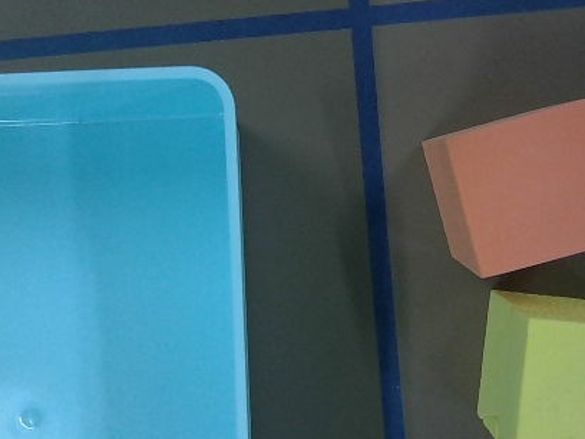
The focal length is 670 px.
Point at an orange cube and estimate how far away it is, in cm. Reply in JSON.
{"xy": [525, 192], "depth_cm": 27.3}
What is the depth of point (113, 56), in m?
0.336
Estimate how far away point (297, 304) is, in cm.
33.7
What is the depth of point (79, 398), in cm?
34.1
